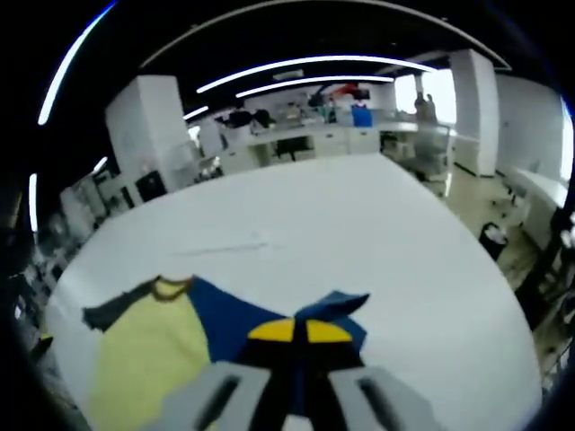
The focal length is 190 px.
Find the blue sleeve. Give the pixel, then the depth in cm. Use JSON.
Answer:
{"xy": [237, 314], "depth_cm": 25.9}

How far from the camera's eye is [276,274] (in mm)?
322

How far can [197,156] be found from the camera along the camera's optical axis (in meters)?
2.236

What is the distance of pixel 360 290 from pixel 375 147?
2217 mm

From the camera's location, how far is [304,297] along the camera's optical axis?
10.70 inches

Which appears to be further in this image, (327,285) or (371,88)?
(371,88)

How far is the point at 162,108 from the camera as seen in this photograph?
6.300ft

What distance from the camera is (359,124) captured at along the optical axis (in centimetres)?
207.9

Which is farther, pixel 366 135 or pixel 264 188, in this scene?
pixel 366 135

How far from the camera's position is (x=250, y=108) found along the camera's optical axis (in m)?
5.314

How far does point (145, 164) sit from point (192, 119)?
12.256ft

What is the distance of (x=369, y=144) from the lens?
1.957 metres

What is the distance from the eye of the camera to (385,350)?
178mm

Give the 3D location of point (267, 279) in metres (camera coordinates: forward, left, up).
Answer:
(0.315, 0.048, -0.080)

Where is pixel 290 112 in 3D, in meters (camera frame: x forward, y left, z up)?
(5.203, 0.146, 3.869)

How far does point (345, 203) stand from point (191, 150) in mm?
2515

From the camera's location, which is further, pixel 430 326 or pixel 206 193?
pixel 206 193

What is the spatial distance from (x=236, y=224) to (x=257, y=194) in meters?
0.187
